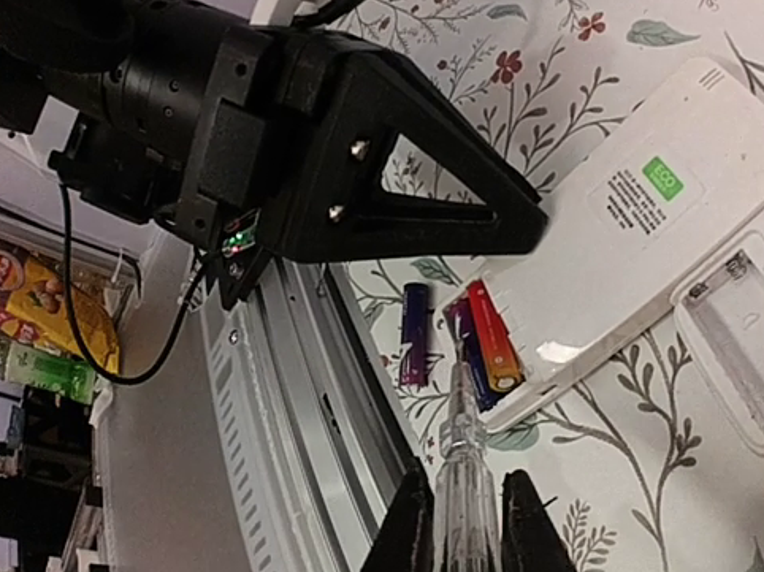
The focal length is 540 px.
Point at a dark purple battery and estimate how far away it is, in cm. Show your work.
Position in the image: (417, 293)
Endpoints: (414, 385), (416, 284)
Span in the image = √((416 - 414)² + (385 - 284)²) = 101 px
Actual span ≈ 4.2 cm
Depth = focal length × actual span / span in the image = 540 × 4.2 / 101 = 22.5 cm
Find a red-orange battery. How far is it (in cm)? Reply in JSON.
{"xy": [501, 365], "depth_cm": 17.0}
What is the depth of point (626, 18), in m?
0.202
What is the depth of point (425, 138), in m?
0.153
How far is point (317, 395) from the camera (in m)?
0.260
